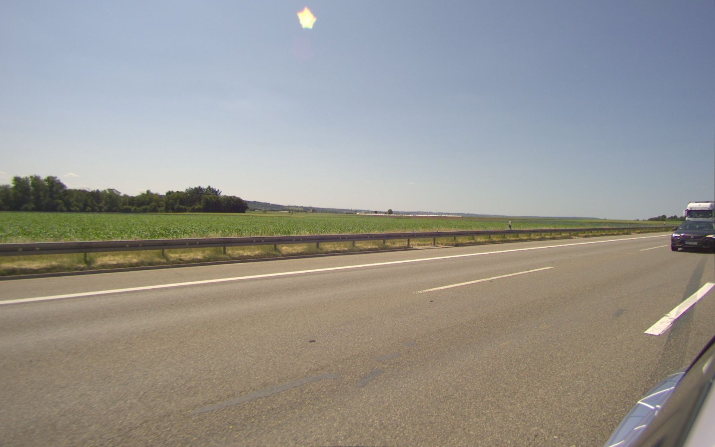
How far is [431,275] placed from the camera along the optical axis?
380 inches

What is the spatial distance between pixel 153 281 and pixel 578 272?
11237 mm

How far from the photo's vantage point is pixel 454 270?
34.8 ft

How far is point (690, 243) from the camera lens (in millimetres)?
18488

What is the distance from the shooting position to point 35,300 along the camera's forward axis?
21.5 feet

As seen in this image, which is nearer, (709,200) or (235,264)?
(235,264)

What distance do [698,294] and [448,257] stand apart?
7645 mm

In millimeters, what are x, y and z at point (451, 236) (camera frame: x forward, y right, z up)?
(22074, 5891, -992)

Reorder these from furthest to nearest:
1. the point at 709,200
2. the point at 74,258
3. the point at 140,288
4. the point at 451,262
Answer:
the point at 709,200 > the point at 451,262 > the point at 74,258 > the point at 140,288

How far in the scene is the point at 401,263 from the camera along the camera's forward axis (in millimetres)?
12409

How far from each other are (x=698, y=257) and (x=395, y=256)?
39.9 feet

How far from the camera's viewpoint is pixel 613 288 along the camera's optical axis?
8083 mm

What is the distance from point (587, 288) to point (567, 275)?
206 centimetres

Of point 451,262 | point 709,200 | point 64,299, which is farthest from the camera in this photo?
point 709,200

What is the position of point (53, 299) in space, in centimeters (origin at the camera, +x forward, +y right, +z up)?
(663, -538, -138)

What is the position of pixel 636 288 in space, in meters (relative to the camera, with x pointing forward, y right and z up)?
(8.16, 6.27, -1.46)

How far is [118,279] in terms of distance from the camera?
29.0ft

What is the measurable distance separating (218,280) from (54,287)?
326 centimetres

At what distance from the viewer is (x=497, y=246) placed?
20.6m

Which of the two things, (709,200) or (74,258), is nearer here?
(74,258)

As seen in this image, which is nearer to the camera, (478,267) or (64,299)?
(64,299)

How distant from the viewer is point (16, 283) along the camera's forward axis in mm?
8254

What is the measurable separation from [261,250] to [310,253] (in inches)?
75.3
